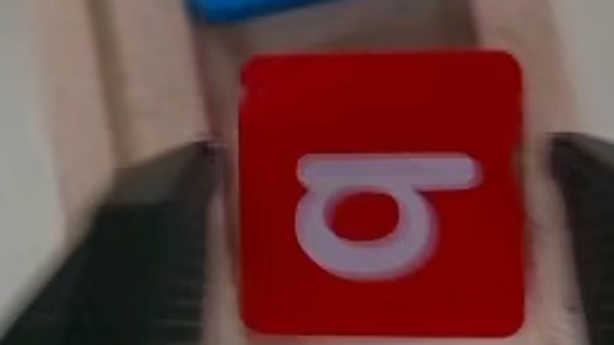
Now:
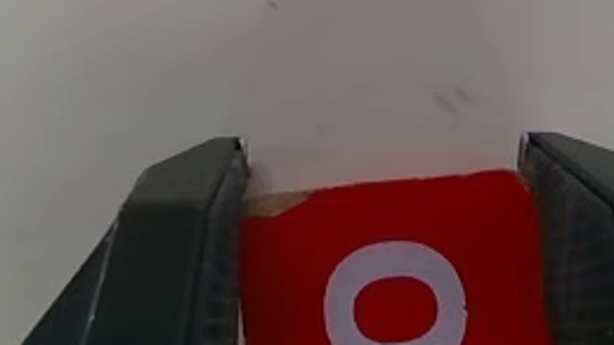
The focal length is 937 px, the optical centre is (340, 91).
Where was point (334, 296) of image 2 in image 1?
moved
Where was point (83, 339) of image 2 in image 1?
on the gripper
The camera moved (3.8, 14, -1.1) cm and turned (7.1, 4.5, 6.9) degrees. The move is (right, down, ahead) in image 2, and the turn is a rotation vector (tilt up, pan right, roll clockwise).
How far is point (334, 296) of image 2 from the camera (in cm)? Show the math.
Match in image 1: it moved, so can't triangulate
Estimated depth ≈ 9.3 cm
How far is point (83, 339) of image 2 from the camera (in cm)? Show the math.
Match in image 1: it moves with the camera, so can't triangulate
Estimated depth ≈ 6.7 cm
